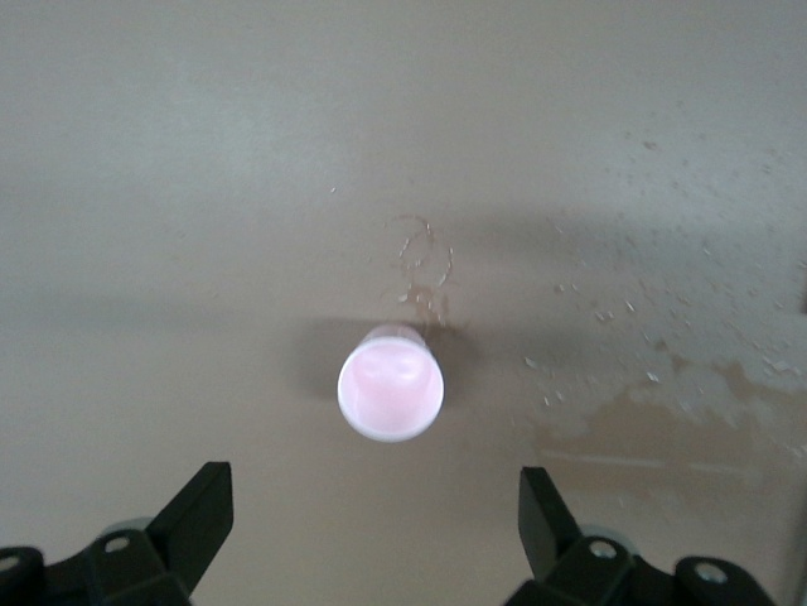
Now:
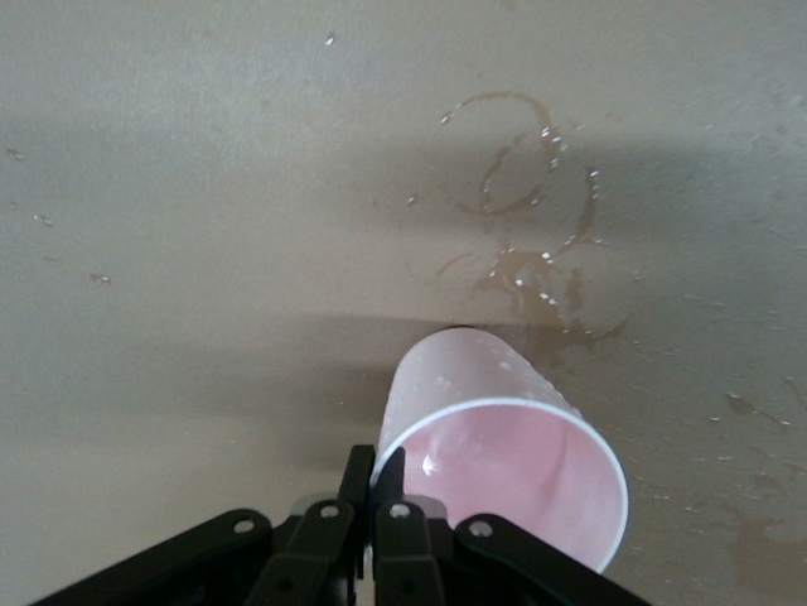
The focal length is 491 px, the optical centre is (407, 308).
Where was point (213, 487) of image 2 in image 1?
[258, 410]
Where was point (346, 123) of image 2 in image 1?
[338, 225]
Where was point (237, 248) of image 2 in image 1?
[283, 281]
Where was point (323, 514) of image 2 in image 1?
on the gripper
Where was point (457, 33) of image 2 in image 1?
[388, 190]
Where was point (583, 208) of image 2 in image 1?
[447, 267]
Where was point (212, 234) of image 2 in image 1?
[271, 274]
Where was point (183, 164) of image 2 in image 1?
[260, 241]
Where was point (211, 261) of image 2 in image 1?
[269, 287]
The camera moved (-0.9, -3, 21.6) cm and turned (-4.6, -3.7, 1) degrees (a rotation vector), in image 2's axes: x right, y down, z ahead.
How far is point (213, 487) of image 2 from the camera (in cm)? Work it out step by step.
Match in image 1: (258, 410)
Lens distortion: small
With the camera's turn undone = (258, 410) rotated by (4.6, 3.7, -1) degrees = (295, 370)
Disparity in y = 370 - 487 = -117 px
Pixels from centre = 370 - 308 = 62 px
Depth = (focal length * move down - pixels from centre * move ahead) / disparity = (491 * (-3) - 62 * 21.6) / (-117) = (-1473 - 1339.2) / (-117) = -2812.2 / (-117) = 24.0 cm
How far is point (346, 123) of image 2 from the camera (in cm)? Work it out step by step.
Match in image 1: (338, 225)
Lens distortion: small
With the camera's turn undone = (338, 225) rotated by (4.6, 3.7, -1) degrees = (367, 186)
Disparity in y = 186 - 123 = 63 px
Pixels from centre = 186 - 308 = -122 px
Depth = (focal length * move down - pixels from centre * move ahead) / disparity = (491 * (-3) - (-122) * 21.6) / 63 = (-1473 - (-2635.2)) / 63 = 1162.2 / 63 = 18.4 cm
